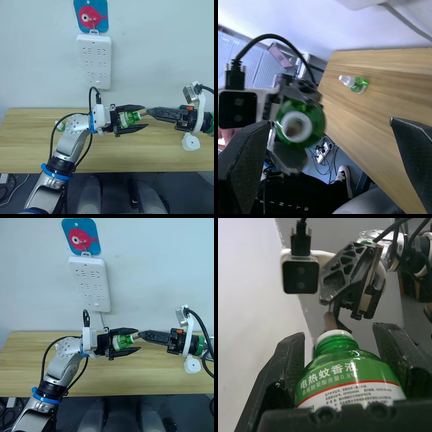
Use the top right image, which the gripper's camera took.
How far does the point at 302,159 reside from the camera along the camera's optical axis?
0.448 feet

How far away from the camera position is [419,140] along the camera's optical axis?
0.078m

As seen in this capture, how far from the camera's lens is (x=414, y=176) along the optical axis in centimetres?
8.3

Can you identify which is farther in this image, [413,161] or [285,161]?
[285,161]

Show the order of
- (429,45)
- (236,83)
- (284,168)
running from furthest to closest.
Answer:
(429,45)
(236,83)
(284,168)

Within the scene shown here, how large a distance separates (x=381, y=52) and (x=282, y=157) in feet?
1.505

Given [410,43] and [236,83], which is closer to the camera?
[236,83]

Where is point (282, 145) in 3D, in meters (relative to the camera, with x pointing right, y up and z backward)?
(-0.038, -0.035, -0.156)

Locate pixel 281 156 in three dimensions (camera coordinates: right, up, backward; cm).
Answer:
(-3.5, -4.0, -14.0)

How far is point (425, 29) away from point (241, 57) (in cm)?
32.2

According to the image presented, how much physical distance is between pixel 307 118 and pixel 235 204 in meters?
0.083

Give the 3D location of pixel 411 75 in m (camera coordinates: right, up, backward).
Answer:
(0.195, 0.071, -0.398)

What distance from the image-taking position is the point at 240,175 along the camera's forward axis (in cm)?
6.3

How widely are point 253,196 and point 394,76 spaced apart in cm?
43.1

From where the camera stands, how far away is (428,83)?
0.359m

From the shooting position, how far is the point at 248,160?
6.9cm

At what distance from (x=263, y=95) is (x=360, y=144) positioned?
0.333 m

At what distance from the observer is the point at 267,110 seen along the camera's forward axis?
202 mm

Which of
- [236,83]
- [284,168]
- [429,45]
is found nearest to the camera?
[284,168]

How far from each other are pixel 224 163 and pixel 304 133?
3.24 inches

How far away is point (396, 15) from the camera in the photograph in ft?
1.022

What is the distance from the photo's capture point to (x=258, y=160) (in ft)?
0.270

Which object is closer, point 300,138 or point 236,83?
point 300,138
